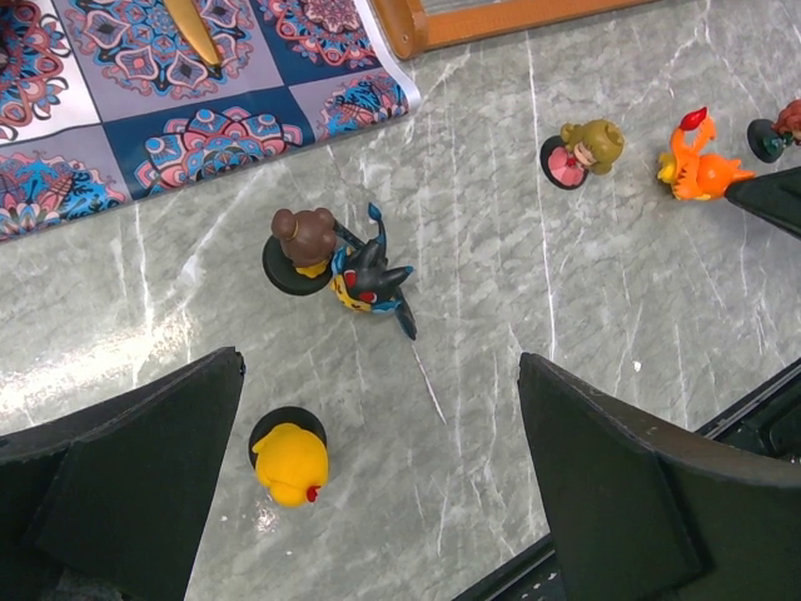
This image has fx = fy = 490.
Which way is the yellow toy at pixel (288, 451), left or right of the gripper jaws?
left
How far is the fingertip position from the orange creature at pixel (696, 175) in cm?
37.8 cm in a straight line.
How far into the scene is the yellow toy at pixel (288, 451), counting from the camera in cm?
It's 25.2 cm away.
